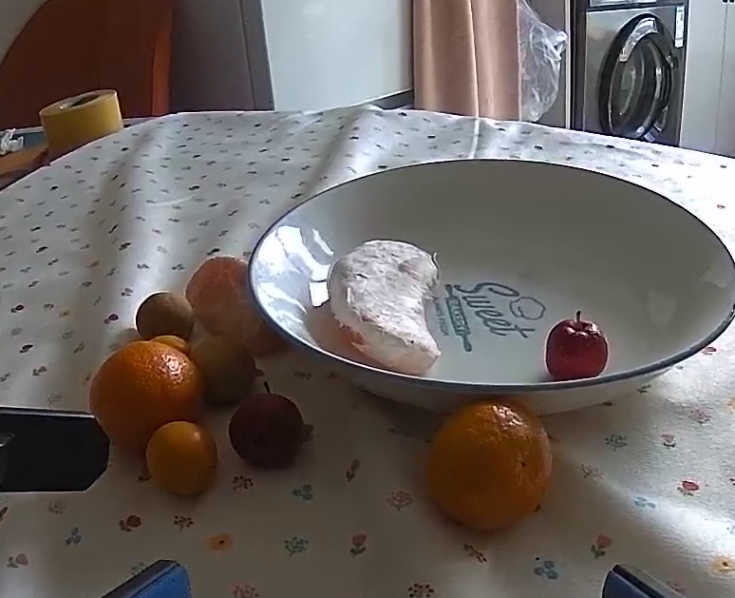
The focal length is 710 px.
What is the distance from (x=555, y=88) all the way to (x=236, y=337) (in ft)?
4.80

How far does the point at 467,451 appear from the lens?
0.20m

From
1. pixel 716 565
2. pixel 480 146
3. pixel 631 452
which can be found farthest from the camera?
pixel 480 146

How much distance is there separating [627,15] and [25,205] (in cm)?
166.0

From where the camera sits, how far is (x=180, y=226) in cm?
43.7

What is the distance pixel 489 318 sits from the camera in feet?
1.01

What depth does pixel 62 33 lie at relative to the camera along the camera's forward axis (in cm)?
124.3

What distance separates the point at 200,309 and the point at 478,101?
1.15m

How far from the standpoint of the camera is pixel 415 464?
0.749 feet

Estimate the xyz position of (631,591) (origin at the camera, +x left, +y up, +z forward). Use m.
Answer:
(-0.048, -0.051, 0.113)

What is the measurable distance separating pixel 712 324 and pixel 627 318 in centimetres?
6.1

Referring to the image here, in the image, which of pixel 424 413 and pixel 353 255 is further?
pixel 353 255

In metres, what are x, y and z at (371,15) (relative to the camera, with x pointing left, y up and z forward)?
(-0.004, 0.516, 1.216)

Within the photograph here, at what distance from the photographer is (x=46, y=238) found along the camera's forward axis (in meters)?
0.45

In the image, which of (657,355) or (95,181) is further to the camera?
(95,181)

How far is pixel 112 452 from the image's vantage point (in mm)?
252

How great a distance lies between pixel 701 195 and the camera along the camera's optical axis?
0.43m

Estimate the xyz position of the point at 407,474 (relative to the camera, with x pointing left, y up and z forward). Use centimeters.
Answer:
(-1.3, -5.7, 22.5)

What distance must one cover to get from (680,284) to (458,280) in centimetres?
10.4

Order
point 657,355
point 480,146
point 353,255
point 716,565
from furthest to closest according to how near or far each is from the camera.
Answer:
point 480,146, point 353,255, point 657,355, point 716,565

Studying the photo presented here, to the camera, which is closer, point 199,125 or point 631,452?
point 631,452

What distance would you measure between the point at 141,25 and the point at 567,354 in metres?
1.14

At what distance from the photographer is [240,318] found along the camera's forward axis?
0.31m
